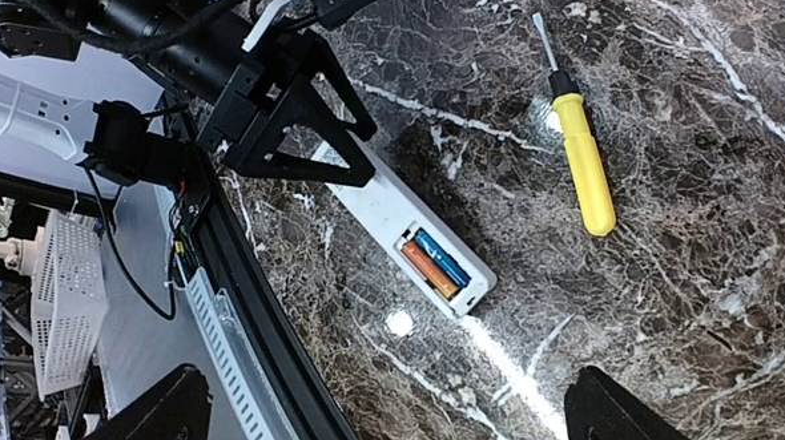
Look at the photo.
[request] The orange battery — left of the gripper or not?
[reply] no
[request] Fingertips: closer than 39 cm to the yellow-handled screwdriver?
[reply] yes
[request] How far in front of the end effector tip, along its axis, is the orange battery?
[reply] 16.9 cm
